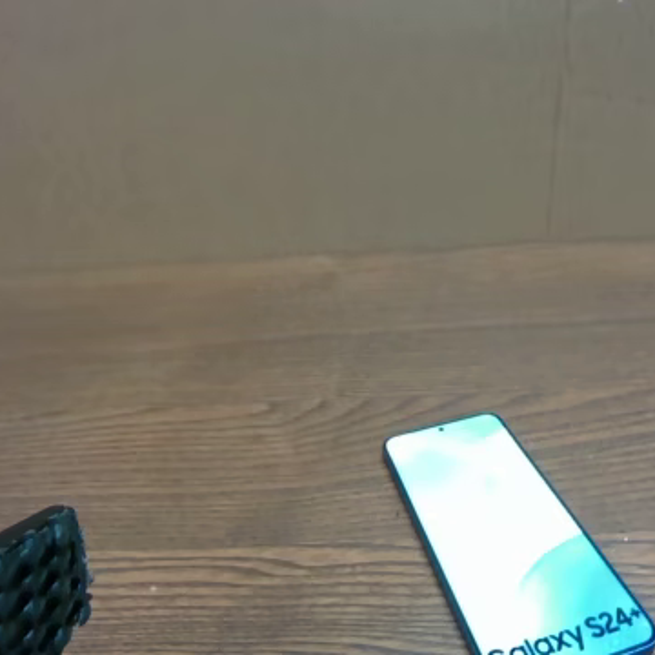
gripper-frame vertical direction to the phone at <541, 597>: down
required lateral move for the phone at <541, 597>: right
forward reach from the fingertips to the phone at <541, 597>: 10.8 centimeters
